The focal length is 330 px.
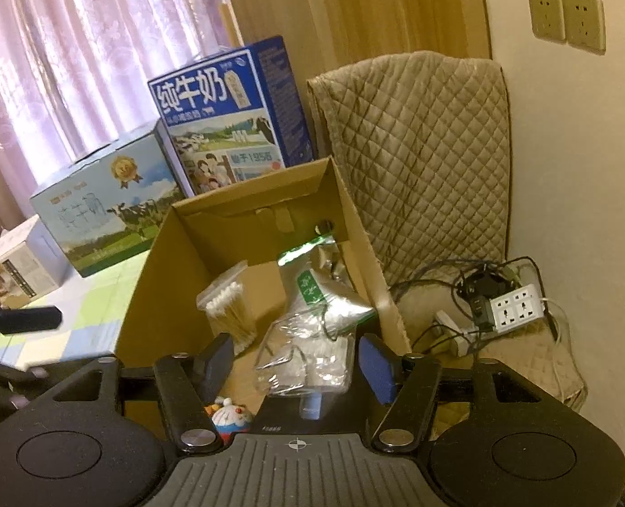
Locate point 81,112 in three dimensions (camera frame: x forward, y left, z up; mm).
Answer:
(1149, 1018, 638)

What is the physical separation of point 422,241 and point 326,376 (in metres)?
0.552

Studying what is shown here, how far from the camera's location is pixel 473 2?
486mm

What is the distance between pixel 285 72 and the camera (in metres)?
0.456

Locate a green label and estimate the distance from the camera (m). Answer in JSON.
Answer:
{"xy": [315, 290], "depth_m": 0.333}

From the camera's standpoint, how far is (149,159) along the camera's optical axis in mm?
488

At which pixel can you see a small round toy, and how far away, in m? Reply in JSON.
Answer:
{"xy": [230, 414], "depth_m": 0.261}

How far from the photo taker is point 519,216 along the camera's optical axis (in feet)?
2.251

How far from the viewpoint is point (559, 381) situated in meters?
0.506

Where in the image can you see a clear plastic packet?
(310, 354)

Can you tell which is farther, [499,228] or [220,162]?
[499,228]

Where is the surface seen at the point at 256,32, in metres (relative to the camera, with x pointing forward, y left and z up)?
(0.488, 0.091, 0.383)

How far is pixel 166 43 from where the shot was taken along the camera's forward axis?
1093 millimetres

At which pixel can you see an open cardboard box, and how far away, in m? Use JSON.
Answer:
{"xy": [149, 304], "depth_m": 0.298}

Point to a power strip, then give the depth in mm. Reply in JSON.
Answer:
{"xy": [518, 308], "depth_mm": 583}

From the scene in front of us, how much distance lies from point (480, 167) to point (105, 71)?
144.3 centimetres

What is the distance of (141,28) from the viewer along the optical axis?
1029 millimetres

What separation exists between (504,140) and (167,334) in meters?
0.714

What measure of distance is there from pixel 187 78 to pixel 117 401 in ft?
1.655

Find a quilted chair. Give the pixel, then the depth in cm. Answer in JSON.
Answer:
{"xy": [414, 151], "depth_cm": 60.6}

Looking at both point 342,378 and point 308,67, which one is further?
point 308,67

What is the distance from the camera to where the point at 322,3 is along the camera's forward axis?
473 mm
